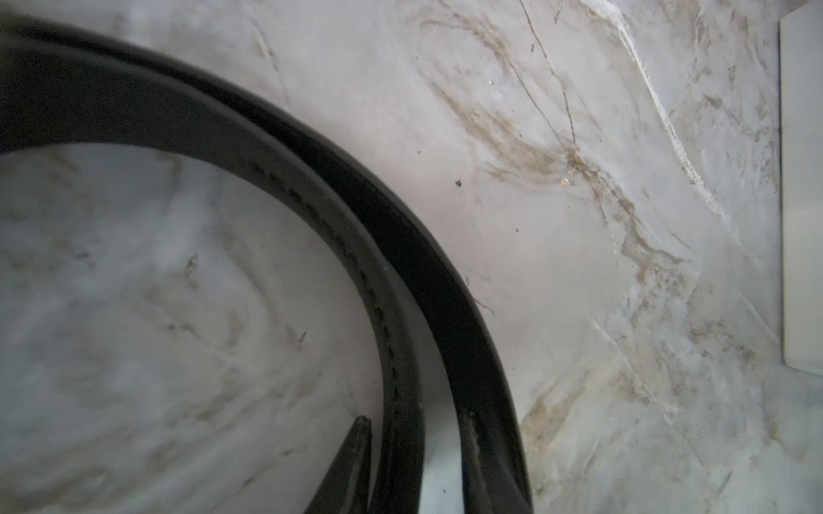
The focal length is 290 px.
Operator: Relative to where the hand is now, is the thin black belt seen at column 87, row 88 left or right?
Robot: Pretty sure it's left.
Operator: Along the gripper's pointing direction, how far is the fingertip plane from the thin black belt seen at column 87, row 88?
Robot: About 15 millimeters.
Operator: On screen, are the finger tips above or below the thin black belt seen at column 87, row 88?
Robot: The finger tips appear below the thin black belt seen at column 87, row 88 in the photo.
